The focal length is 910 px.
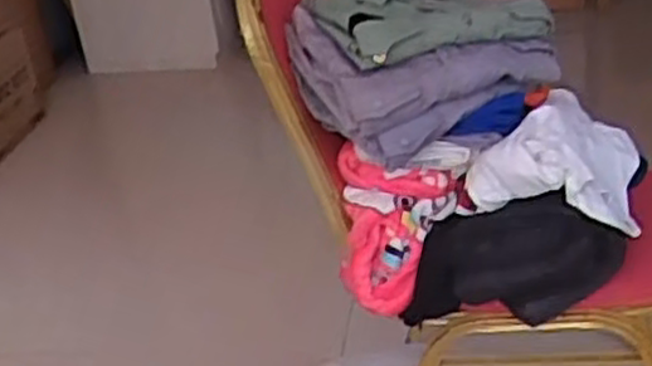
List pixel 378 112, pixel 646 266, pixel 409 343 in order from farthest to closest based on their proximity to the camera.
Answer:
pixel 409 343, pixel 646 266, pixel 378 112

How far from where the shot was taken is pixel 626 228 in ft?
3.836

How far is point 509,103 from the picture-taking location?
117.0 cm

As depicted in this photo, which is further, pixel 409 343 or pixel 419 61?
pixel 409 343

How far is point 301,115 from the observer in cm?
121.3

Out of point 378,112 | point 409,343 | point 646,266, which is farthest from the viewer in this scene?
point 409,343

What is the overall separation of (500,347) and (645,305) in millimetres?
206

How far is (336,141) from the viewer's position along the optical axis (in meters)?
1.238

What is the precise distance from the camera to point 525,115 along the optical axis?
3.779 ft

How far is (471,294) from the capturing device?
1247mm

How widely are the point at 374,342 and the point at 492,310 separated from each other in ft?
1.769

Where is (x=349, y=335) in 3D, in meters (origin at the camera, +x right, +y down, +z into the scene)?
(0.045, 0.292, 1.749)

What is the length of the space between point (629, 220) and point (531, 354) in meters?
0.243

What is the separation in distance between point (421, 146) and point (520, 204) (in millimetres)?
152

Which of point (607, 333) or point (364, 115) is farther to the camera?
point (607, 333)

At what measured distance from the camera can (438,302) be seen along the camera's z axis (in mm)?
1268

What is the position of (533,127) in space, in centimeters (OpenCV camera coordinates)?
(26.1, -7.0, 114.1)

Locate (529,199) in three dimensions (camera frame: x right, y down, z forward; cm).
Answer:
(25.8, 2.1, 115.1)

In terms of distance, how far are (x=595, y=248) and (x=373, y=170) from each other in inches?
12.20

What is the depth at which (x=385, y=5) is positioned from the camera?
3.936 ft

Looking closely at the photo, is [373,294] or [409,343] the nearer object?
[373,294]

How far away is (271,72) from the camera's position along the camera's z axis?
3.883 ft

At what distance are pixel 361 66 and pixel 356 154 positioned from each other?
0.153m
